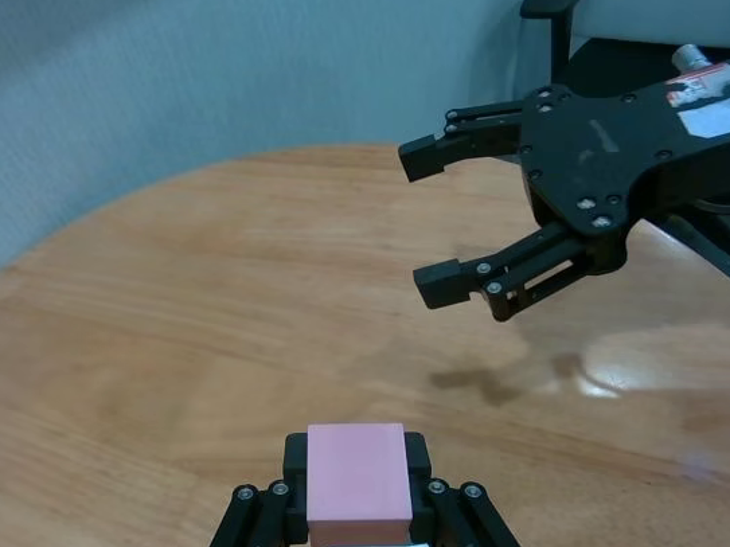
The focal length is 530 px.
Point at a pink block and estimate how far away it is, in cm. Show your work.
Location: (359, 500)
Opposite edges: (307, 487), (408, 483)
Span in the image = √((408 - 307)² + (487 - 483)²) = 101 px
Physical span ≈ 2.9 cm
Depth = focal length × physical span / span in the image = 530 × 2.9 / 101 = 15.2 cm
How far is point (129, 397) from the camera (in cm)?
32.7
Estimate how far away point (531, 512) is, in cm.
24.1
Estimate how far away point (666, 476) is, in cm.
24.0
